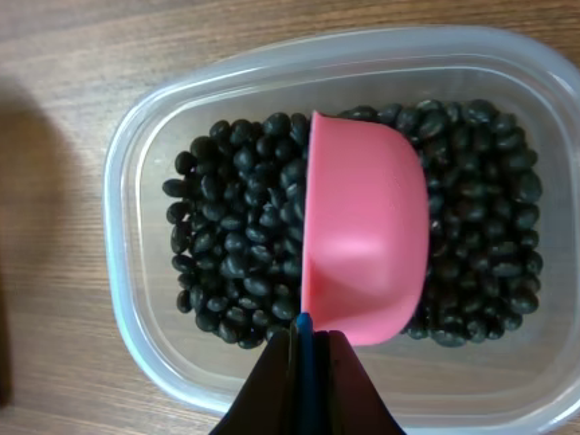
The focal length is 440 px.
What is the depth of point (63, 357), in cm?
26.6
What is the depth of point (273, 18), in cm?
20.9
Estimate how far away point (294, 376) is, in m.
0.07
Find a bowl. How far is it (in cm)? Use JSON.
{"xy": [508, 385], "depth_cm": 18.4}
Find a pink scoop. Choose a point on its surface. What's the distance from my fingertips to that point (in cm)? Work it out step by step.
Where the fingertips would meet: pixel (310, 352), depth ≈ 9.5 cm
Pink scoop: pixel (367, 200), depth ≈ 12.5 cm
Ahead = object depth − fingertip depth = 12.5 − 9.5 = 3.0 cm
Right of the fingertips ≈ 1.6 cm
Down from the fingertips ≈ -3.2 cm
Total distance = √(ahead² + right² + down²) = √(3.0² + 1.6² + (-3.2)²) = 4.7 cm
